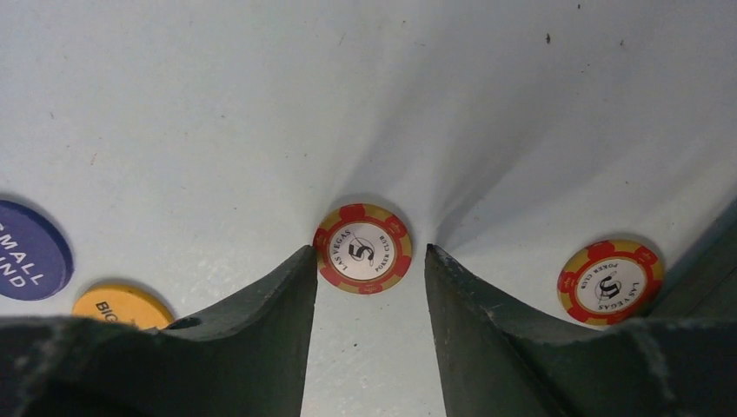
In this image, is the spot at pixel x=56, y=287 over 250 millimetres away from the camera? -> No
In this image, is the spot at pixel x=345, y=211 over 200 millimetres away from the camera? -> No
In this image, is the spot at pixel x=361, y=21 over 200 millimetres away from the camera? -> No
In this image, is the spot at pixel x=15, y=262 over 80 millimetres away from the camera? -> Yes
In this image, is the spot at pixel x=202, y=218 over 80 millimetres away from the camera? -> Yes
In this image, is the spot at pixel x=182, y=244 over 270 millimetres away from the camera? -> No
